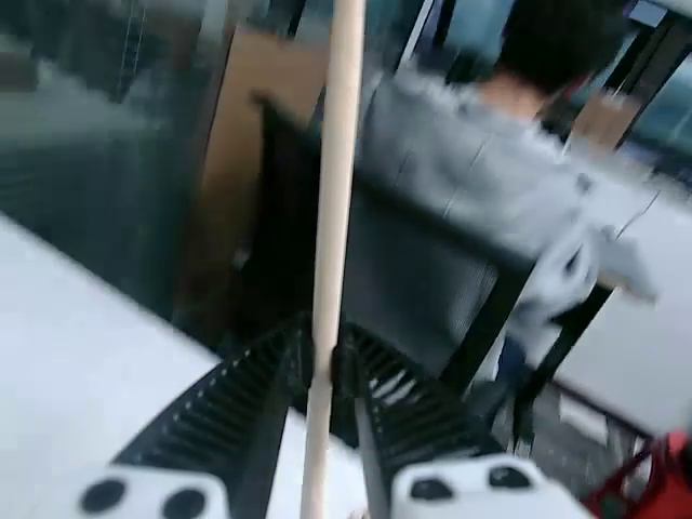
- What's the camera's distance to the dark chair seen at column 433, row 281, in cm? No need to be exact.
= 66
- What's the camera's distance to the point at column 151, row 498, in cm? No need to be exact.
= 7
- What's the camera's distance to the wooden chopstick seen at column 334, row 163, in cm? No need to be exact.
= 12
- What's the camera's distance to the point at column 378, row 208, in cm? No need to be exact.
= 68
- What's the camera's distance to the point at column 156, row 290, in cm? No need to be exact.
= 121
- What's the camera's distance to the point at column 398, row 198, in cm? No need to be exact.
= 65
